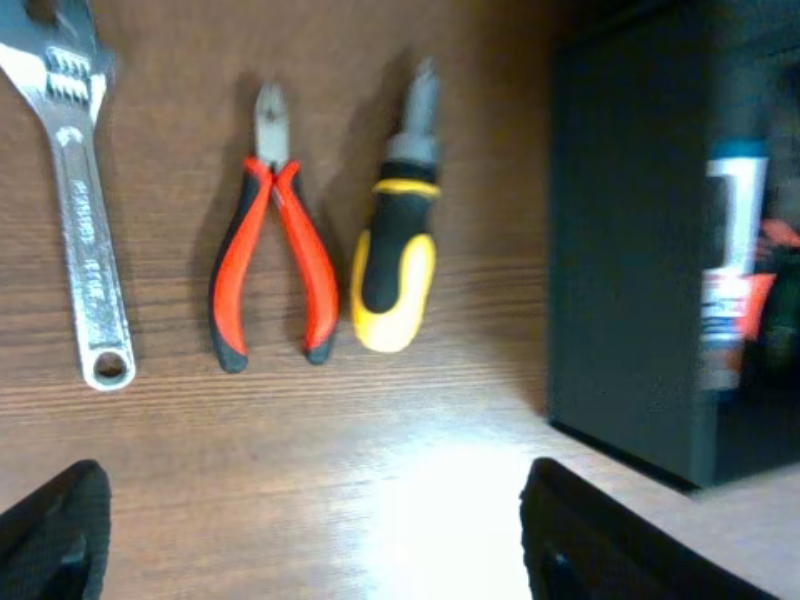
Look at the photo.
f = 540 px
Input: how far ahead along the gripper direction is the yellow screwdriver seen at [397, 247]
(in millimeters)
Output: 126 mm from the fingertips.
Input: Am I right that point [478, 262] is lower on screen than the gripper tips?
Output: No.
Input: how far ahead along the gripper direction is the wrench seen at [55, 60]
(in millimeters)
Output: 125 mm from the fingertips.
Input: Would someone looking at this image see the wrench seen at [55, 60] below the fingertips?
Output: No.
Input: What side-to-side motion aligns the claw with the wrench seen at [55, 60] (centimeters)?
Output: Maybe 9.1 cm to the left.
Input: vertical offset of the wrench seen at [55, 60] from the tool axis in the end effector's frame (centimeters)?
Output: Move 6.5 cm up.
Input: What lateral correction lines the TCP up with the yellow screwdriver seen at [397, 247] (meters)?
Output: Looks like 0.026 m to the right.
